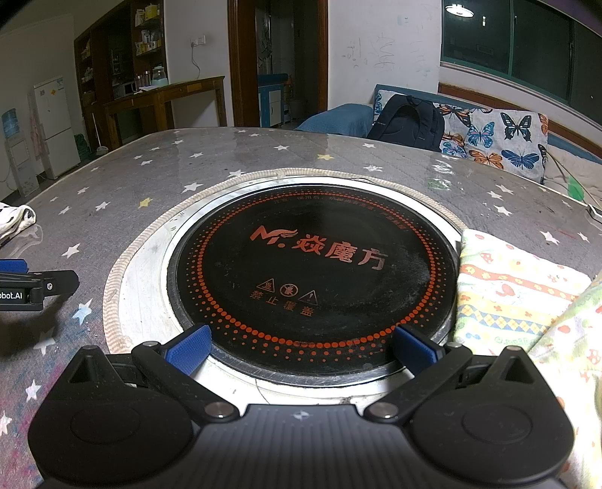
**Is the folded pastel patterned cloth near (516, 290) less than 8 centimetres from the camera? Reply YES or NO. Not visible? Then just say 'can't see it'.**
NO.

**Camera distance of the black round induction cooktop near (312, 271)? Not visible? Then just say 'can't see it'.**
18.9 centimetres.

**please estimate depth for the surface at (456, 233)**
22.2 centimetres.

